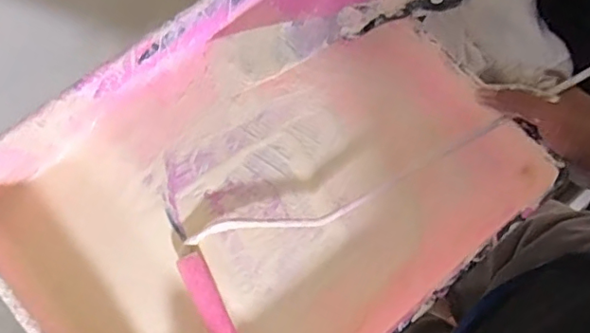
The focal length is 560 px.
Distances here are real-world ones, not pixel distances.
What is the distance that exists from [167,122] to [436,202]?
0.215 meters

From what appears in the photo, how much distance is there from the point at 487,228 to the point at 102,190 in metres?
0.295

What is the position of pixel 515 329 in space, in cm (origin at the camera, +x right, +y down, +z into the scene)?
(13.8, 10.2, 34.4)

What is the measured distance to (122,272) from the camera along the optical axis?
1.381ft

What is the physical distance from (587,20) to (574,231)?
735mm

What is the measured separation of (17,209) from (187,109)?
0.510ft

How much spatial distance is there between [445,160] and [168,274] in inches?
8.87

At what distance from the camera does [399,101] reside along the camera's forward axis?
43.8cm

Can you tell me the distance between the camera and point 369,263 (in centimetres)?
41.7

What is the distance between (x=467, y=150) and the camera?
1.353 ft

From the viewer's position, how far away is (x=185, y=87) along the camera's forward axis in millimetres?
449

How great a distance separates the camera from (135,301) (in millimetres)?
416

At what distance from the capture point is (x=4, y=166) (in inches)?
15.48

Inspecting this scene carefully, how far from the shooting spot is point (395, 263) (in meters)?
0.421

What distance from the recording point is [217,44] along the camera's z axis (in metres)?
0.457

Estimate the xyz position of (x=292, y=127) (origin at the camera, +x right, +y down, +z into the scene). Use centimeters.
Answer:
(-0.3, -2.9, 44.2)

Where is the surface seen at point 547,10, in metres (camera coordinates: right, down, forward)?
(0.470, -0.285, 1.085)

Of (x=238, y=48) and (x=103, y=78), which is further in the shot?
(x=238, y=48)

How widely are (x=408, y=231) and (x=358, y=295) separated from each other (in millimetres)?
62
